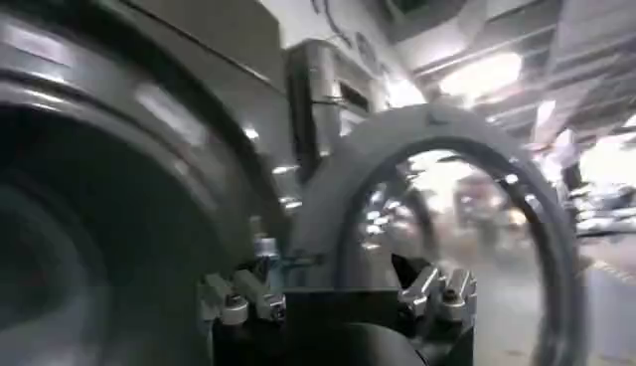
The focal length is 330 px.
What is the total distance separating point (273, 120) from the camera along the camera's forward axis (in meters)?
0.50

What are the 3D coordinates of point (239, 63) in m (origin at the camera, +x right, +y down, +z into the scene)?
(-0.111, -0.174, 0.458)

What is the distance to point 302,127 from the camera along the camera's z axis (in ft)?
1.93

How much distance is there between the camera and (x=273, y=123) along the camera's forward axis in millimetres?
501

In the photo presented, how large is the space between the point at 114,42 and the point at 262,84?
0.22 m

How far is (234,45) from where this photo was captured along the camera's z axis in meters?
0.46

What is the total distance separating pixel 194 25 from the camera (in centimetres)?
39.4

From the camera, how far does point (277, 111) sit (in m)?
0.52

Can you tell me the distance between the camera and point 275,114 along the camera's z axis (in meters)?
0.51

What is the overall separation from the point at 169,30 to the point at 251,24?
0.17 metres

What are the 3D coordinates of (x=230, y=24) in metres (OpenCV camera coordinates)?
(-0.124, -0.226, 0.454)

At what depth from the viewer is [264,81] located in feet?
1.65

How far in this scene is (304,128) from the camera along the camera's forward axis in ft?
1.93

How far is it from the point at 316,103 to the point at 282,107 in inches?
3.33

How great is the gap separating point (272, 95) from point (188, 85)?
0.560ft

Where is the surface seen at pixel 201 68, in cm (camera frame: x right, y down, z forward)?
(-14.1, -14.3, 39.2)

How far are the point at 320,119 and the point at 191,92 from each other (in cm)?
26.6
